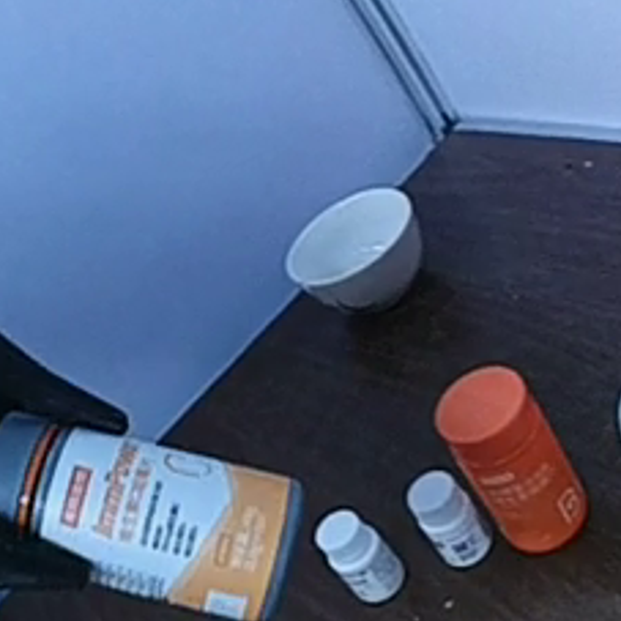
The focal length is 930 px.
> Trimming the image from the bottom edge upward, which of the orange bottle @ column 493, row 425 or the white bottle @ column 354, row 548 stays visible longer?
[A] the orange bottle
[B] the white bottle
A
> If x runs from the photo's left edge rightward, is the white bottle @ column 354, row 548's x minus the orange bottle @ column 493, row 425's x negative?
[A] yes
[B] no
A
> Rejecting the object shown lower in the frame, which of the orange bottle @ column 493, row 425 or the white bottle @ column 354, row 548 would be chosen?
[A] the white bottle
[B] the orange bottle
B
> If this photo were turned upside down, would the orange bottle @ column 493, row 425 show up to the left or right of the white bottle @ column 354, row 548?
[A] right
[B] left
B
